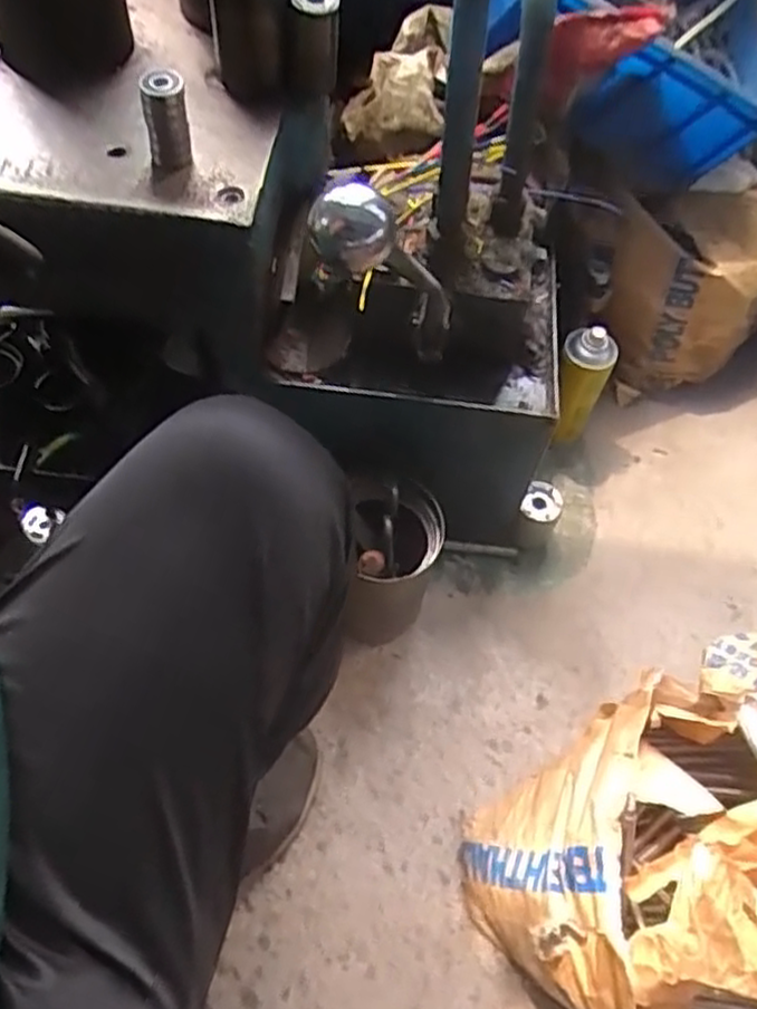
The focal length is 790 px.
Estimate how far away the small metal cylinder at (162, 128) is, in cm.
60.9
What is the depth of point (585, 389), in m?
0.970
